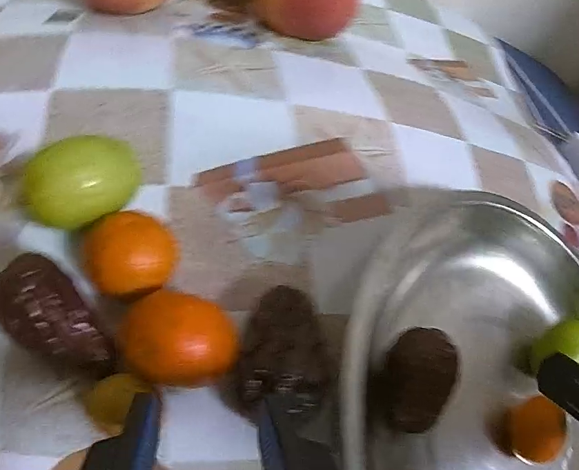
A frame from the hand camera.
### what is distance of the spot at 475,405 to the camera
19 cm.

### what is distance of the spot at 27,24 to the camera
23 cm.

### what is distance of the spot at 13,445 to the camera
12 cm.

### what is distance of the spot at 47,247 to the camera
16 cm.

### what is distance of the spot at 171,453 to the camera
14 cm.

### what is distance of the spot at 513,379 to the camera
21 cm.

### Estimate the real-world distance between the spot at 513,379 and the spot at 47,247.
Roughly 25 cm in a straight line.

